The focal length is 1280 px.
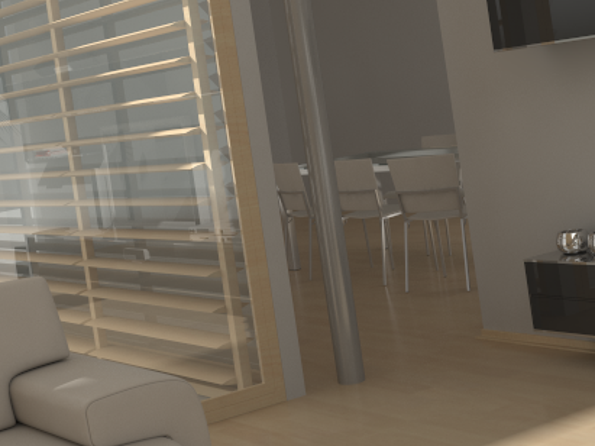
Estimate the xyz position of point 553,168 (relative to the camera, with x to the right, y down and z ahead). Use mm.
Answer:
(1129, -244, 5733)

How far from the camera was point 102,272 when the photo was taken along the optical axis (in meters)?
5.10

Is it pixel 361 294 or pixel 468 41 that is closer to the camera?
pixel 468 41

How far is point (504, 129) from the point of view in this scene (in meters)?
5.94

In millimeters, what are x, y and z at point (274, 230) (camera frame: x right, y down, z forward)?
(-101, 32, 5561)

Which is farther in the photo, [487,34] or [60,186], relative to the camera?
[487,34]

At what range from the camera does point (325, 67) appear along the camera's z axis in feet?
43.8

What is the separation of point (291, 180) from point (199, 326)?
361 cm

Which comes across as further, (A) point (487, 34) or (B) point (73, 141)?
(A) point (487, 34)

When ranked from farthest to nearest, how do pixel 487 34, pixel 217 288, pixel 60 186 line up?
pixel 487 34
pixel 217 288
pixel 60 186

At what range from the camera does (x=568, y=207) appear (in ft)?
18.7

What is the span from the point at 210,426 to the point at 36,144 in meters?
1.37

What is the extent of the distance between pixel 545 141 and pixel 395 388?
1274 millimetres

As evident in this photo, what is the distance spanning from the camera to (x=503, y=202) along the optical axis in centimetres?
603

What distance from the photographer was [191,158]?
210 inches

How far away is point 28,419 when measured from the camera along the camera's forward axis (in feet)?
12.6

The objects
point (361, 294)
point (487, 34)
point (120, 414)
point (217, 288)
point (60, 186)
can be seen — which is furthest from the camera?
point (361, 294)

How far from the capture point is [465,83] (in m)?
6.09

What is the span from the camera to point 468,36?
6.01m

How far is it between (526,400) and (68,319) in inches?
70.8

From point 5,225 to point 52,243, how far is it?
0.69 ft

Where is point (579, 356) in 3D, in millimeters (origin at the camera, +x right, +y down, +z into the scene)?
(1212, 569, 5680)

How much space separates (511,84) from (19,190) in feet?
7.55
